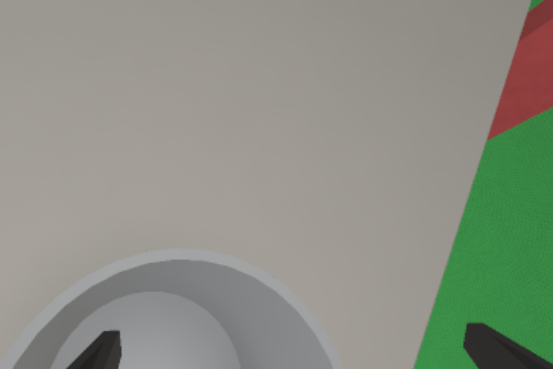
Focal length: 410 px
1. how much to move the arm left or right and up or down so it lines up with point (295, 29)
In centimetres, please.
right: 3.7, up: 7.5
2. Determine whether point (166, 41) is within 10 centimeters of the end-effector fingertips. Return a boolean.
false
3. Point (295, 29): how far in front of the fingers, along the direction the hand points (centimetres)? Number only.
21.8
